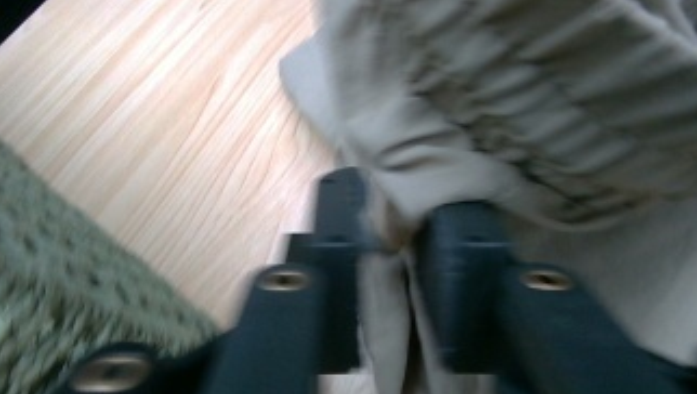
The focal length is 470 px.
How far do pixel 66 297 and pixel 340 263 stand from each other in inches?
2.11

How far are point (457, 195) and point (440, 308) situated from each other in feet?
0.076

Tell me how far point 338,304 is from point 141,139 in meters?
0.219

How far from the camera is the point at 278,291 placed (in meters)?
0.072

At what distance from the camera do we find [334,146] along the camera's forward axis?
0.692 feet

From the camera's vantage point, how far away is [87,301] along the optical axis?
94 millimetres

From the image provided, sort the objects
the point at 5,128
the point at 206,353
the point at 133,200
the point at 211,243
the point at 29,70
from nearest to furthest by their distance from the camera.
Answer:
the point at 206,353, the point at 211,243, the point at 133,200, the point at 5,128, the point at 29,70

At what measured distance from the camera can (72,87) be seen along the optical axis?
1.036 ft

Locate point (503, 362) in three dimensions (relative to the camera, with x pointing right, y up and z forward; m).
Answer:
(0.026, -0.028, 0.077)

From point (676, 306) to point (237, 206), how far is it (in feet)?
0.549

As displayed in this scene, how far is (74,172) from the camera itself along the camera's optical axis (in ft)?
0.882

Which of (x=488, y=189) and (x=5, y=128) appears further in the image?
(x=5, y=128)

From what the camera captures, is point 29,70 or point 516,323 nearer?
point 516,323

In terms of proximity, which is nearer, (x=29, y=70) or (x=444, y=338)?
(x=444, y=338)

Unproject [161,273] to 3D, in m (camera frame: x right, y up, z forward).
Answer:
(-0.083, -0.034, 0.208)

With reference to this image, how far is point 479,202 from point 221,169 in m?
0.161

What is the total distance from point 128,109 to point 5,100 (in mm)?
129

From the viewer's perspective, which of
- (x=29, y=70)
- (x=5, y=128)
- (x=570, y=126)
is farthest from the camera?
(x=29, y=70)

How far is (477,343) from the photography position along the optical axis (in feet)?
0.267

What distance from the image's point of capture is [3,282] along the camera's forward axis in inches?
3.07

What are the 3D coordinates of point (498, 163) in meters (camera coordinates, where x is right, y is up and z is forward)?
(0.031, 0.007, 0.097)

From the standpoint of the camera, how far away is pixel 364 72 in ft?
0.323

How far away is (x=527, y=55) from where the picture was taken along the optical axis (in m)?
0.084
